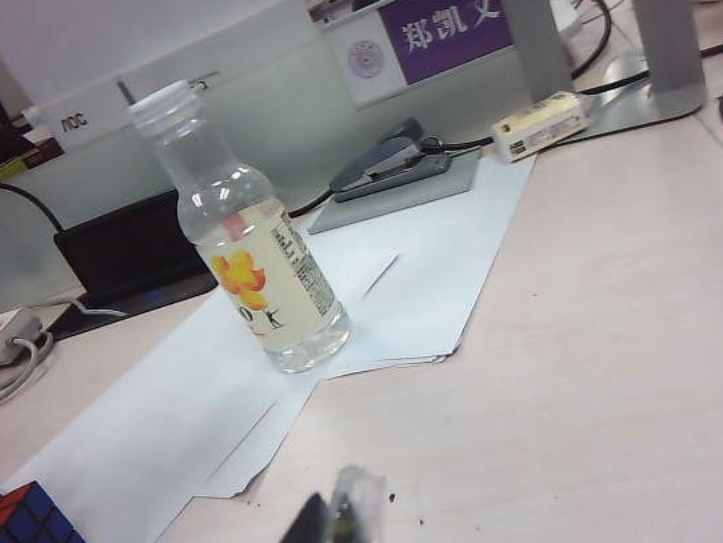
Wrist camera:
alignment offset from the tool axis to the cube @ (3, 542) - left 7.3 inches, then down 7.7 inches
